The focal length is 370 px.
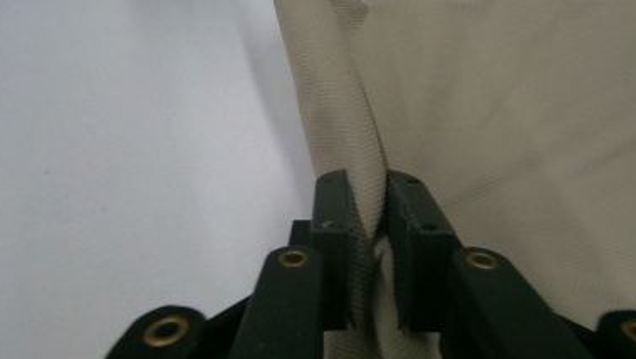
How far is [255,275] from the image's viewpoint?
4.35 inches

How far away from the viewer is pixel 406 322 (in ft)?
0.240

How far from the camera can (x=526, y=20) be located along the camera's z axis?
152 mm

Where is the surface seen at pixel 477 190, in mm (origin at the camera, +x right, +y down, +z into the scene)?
(47, 3, 106)

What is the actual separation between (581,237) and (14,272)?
16.0 cm

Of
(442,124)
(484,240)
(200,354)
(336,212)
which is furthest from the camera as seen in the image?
(442,124)

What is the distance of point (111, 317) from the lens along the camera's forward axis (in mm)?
103

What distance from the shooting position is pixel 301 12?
104mm

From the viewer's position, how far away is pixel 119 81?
0.447 ft

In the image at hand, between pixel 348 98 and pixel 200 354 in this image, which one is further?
pixel 348 98

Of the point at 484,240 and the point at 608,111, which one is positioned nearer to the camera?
the point at 484,240

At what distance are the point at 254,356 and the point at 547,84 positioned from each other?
142 millimetres

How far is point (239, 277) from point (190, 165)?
0.137ft

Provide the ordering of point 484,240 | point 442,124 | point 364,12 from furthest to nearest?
point 364,12 → point 442,124 → point 484,240

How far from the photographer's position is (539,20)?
0.504 feet

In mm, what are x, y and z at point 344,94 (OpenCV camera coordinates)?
(7, -23, 100)

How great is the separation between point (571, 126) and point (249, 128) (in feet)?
0.369

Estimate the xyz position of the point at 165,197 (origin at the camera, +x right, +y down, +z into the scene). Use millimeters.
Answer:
(-49, 6, 119)

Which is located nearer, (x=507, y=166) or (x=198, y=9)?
(x=507, y=166)

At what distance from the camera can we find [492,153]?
113mm

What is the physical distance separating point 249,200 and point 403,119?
0.057m

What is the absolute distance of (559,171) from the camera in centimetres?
10.9

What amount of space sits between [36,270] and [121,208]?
0.090 ft
